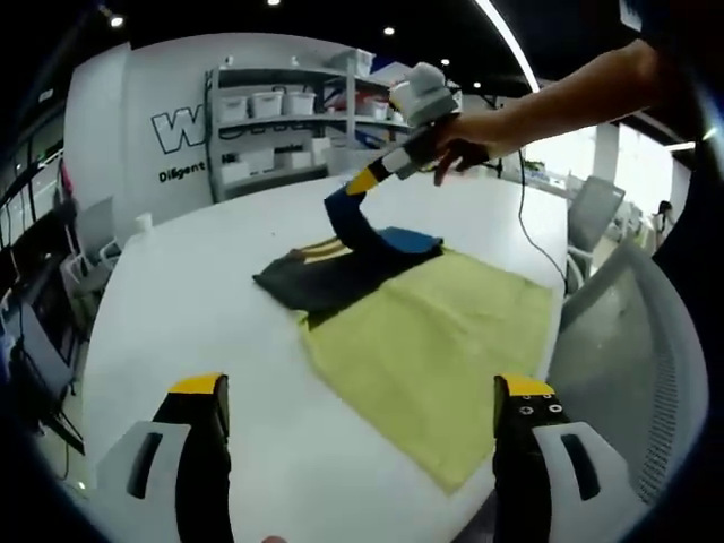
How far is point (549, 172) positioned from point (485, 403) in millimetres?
4419

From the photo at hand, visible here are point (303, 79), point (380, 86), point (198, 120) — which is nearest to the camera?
point (198, 120)

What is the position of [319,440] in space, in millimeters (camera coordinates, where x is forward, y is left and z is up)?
(162, 40, -141)

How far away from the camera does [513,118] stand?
189mm

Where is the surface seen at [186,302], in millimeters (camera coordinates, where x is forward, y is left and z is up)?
(308, 295, -52)

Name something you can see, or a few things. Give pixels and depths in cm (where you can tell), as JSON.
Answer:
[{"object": "shelf", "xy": [283, 126], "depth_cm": 238.8}, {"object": "yellow template", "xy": [436, 339], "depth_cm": 26.3}, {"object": "dark garment", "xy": [328, 276], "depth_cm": 37.2}, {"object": "white table", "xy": [182, 294], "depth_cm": 32.6}, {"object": "grey office chair", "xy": [646, 339]}, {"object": "black cable", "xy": [523, 217]}]

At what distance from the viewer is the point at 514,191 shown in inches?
47.39

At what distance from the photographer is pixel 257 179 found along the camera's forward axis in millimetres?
1930

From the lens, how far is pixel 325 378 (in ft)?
0.72

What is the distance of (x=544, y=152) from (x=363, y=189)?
574.1cm

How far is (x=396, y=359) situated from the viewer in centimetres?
24.1

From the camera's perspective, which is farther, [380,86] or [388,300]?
[380,86]

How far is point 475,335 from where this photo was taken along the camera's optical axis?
0.27 m

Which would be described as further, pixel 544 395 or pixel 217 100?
pixel 217 100

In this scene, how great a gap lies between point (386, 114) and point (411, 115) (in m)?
3.20

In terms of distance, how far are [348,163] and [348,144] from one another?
4.188 ft

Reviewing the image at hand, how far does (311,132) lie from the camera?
269.7cm

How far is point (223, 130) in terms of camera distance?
1847mm
